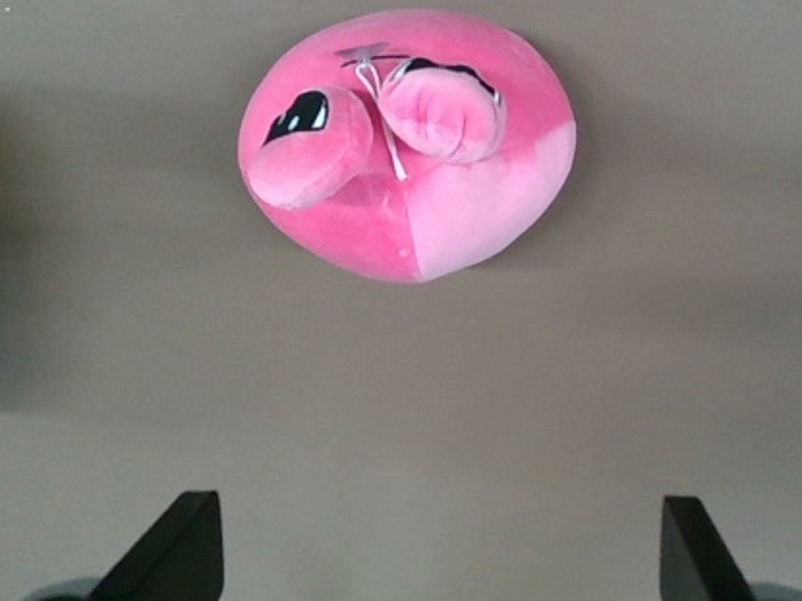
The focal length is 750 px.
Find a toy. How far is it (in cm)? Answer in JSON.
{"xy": [406, 142], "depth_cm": 32.9}
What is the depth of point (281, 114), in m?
0.34
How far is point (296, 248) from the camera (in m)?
0.53
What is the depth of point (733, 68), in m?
0.47
